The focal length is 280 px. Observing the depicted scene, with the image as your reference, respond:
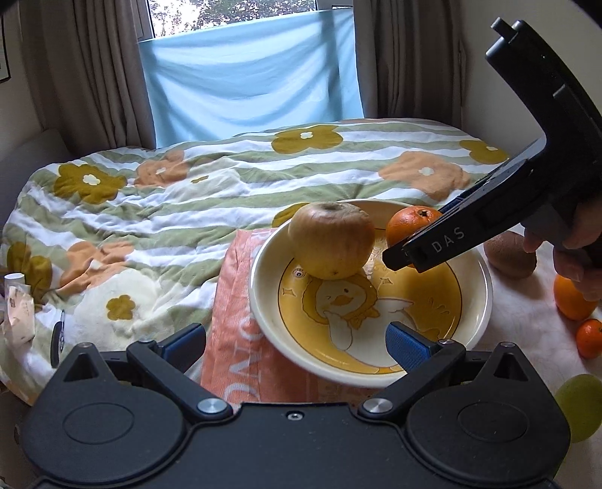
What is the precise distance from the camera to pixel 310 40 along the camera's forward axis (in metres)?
1.09

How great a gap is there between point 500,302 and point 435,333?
8.4cm

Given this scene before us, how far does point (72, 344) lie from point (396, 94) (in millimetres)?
1614

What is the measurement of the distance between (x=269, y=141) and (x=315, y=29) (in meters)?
0.74

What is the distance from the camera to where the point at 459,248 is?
0.12 metres

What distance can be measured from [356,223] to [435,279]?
9.2 centimetres

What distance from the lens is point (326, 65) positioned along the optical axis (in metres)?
1.19

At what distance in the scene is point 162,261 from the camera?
0.62 meters

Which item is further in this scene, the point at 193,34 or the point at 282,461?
the point at 193,34

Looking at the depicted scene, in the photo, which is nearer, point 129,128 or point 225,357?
point 225,357

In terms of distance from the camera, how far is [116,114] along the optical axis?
1.03 m

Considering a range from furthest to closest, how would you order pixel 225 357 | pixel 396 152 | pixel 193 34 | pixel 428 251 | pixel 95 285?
pixel 193 34 > pixel 396 152 > pixel 95 285 > pixel 225 357 > pixel 428 251

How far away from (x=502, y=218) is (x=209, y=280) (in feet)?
1.68

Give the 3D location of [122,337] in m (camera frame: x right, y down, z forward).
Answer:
(-0.328, 0.144, 0.448)

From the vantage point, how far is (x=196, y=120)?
4.244 ft

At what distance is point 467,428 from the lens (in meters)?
0.05

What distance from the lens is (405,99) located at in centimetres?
120.3

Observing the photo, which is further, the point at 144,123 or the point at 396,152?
the point at 144,123

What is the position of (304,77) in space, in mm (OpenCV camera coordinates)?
(46, -954, 1226)

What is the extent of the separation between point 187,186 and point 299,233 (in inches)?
29.81

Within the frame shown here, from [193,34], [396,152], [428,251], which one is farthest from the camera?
[193,34]

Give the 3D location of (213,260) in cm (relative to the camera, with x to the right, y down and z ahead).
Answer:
(-17.5, -0.3, 58.1)

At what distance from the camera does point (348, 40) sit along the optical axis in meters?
1.10
